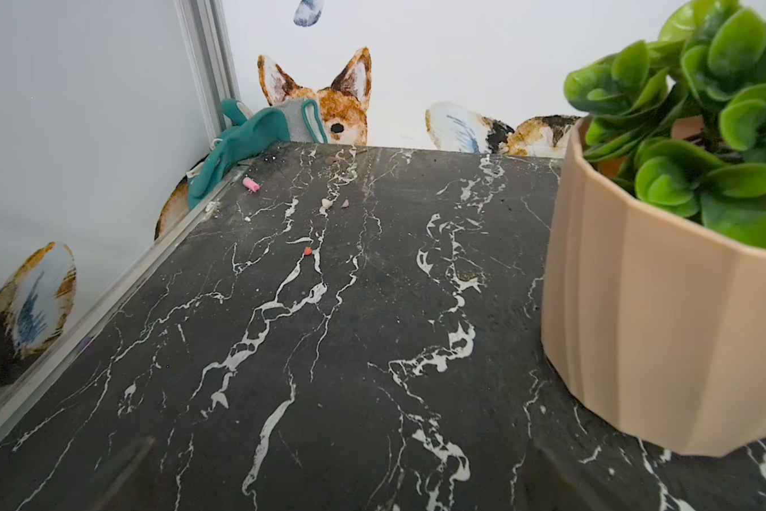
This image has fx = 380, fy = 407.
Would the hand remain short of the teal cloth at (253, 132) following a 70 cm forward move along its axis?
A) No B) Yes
A)
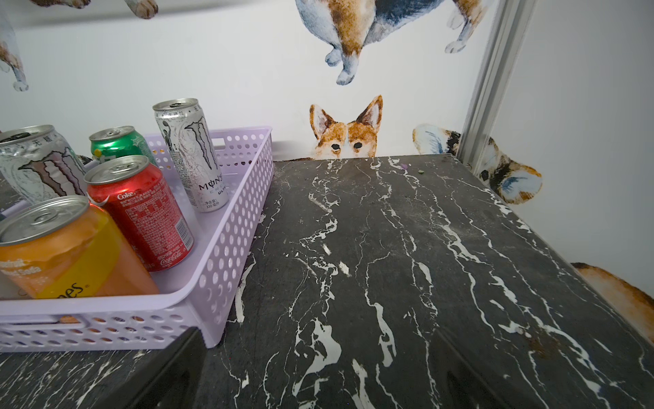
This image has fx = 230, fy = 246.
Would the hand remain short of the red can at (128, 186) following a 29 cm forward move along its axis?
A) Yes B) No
B)
